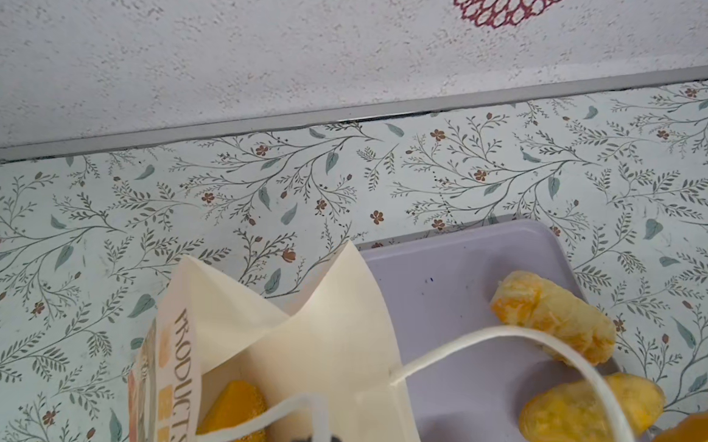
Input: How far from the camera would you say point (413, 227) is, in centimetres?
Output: 50.7
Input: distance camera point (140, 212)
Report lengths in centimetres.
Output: 48.6
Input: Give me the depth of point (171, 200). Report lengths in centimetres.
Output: 49.6
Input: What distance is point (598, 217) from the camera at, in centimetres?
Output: 53.2
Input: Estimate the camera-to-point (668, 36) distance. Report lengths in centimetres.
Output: 62.6
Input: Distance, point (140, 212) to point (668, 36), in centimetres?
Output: 75.5
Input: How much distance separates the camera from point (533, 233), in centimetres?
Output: 50.9
